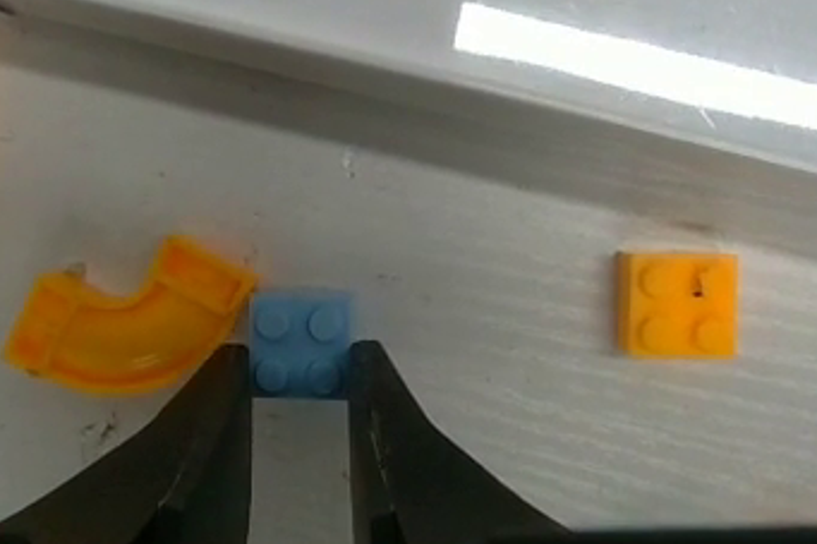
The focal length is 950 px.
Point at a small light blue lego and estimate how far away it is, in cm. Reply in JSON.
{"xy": [300, 334], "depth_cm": 14.8}
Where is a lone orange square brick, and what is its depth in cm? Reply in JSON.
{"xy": [679, 303], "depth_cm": 14.2}
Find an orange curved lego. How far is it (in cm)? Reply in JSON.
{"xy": [118, 324], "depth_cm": 15.5}
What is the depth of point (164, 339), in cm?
15.4
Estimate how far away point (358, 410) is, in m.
0.116
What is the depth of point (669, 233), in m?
0.151
